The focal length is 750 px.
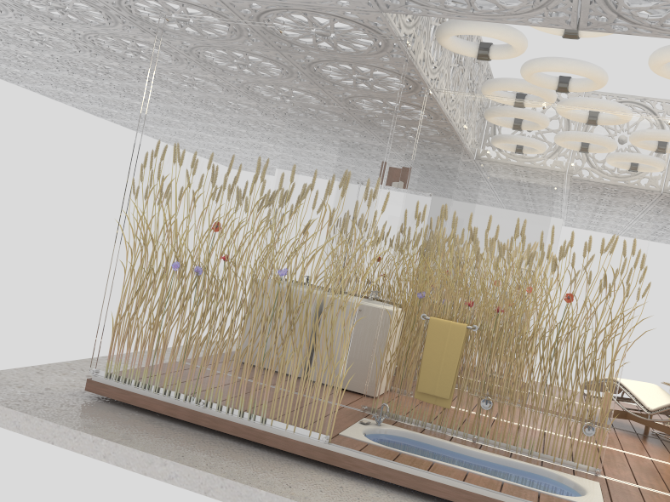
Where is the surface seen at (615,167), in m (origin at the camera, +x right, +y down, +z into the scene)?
(2.03, -0.61, 5.56)

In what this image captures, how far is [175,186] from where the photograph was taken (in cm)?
515

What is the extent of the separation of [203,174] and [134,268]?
82 cm

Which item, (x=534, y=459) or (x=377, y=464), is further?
(x=534, y=459)

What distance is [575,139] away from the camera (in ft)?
18.5

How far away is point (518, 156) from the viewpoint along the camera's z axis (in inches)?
226

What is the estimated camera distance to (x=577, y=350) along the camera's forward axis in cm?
556

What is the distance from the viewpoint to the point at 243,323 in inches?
195

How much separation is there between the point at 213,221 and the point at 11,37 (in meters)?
4.59

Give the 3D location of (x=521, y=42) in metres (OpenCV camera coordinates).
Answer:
(1.40, -1.57, 5.77)

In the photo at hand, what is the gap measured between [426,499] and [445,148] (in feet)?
8.72

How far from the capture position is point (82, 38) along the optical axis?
7.49m

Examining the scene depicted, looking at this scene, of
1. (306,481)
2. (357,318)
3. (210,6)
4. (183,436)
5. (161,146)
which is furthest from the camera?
(357,318)

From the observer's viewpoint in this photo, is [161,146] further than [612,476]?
No

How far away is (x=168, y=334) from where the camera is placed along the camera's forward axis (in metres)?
5.11

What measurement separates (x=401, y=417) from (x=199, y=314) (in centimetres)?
187

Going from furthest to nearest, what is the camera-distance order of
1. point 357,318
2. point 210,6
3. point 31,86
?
point 31,86 → point 357,318 → point 210,6

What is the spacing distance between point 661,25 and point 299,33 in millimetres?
2155

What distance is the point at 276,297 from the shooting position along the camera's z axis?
490cm

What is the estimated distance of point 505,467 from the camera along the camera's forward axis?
17.5 ft

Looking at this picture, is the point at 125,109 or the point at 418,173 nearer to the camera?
the point at 418,173

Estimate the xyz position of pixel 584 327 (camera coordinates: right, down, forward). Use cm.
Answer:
(180, 55, 556)

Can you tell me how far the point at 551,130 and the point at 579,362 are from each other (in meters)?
1.71
